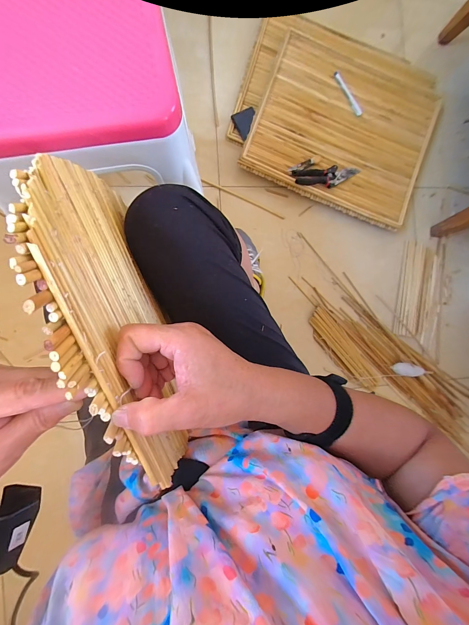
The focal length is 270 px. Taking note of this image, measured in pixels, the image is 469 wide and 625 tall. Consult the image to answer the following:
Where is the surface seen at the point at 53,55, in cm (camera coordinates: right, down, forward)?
(-18.5, -26.2, 27.2)

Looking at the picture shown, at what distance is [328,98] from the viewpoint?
733 millimetres

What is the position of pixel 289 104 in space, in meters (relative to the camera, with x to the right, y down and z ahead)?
(0.147, -0.559, 0.714)

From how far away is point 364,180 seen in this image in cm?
73.3

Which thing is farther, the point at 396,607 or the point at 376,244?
the point at 376,244

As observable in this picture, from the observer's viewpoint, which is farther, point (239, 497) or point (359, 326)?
point (359, 326)

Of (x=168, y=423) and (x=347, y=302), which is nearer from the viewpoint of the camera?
(x=168, y=423)

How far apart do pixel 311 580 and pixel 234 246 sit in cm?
30.8

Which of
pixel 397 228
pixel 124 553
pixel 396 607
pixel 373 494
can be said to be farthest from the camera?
pixel 397 228

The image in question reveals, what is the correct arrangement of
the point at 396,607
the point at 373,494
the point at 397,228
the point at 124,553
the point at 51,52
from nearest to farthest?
1. the point at 396,607
2. the point at 124,553
3. the point at 373,494
4. the point at 51,52
5. the point at 397,228

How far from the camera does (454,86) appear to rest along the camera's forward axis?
77.3cm

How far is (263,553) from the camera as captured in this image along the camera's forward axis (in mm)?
172

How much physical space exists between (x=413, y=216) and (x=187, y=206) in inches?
30.59

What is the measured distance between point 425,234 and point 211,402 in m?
0.89

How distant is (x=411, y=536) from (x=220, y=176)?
0.79 metres

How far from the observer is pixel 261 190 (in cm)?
74.4

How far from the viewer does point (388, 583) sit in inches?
5.93

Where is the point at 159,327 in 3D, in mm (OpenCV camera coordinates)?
(-53, 11, 190)

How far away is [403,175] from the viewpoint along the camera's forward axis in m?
0.73

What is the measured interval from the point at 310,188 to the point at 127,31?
20.76 inches

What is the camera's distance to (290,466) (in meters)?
0.22

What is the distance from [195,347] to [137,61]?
0.31m

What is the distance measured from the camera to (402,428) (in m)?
0.26
